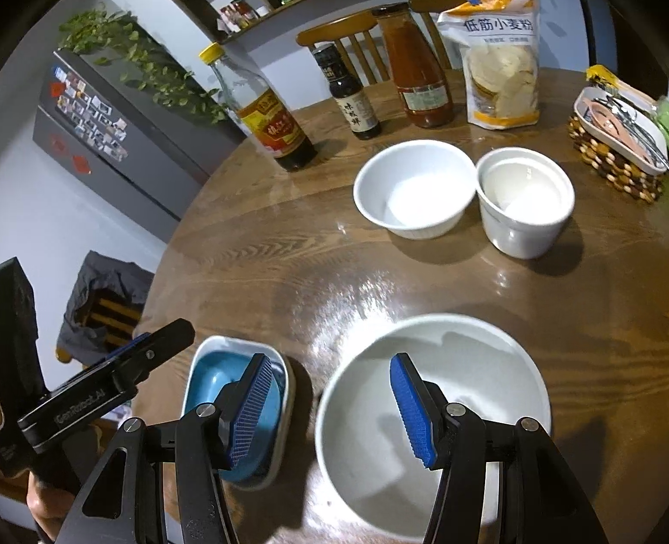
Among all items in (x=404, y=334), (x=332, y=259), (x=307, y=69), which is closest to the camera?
(x=404, y=334)

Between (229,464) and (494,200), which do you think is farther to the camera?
(494,200)

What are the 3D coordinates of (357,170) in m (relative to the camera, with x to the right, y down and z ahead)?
(0.030, -0.136, 0.336)

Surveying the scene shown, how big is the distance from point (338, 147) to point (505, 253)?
0.969 feet

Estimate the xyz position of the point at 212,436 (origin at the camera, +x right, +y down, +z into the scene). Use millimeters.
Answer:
(-39, 51, 65)

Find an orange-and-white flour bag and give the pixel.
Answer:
(500,60)

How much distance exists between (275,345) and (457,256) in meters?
0.198

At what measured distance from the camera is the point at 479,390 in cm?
15.0

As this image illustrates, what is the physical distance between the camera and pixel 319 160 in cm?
38.7

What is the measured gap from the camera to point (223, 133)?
1.215 meters

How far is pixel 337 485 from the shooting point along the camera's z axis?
123 mm

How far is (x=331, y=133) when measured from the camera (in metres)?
0.416

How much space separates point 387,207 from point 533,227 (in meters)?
0.155

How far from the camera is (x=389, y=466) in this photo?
0.145 metres

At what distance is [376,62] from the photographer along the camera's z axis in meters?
0.886

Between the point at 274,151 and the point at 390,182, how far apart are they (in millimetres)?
198

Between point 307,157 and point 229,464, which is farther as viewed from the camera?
point 307,157

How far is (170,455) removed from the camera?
58mm
